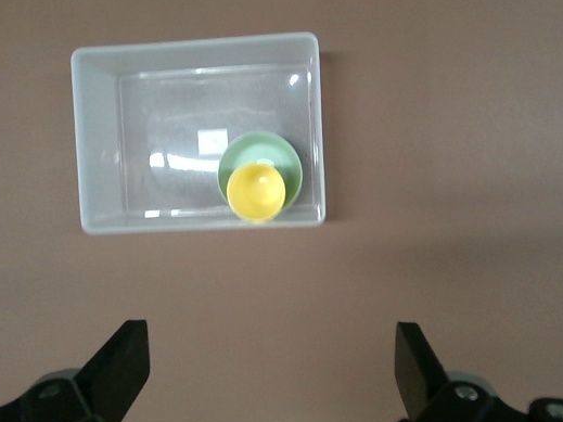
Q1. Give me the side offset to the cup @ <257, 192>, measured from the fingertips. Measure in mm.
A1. Left: 44 millimeters

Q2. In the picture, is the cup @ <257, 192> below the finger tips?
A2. No

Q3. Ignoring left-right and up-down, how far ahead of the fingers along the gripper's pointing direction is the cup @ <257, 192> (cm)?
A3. 39 centimeters

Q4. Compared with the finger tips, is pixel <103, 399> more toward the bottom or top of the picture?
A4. Bottom

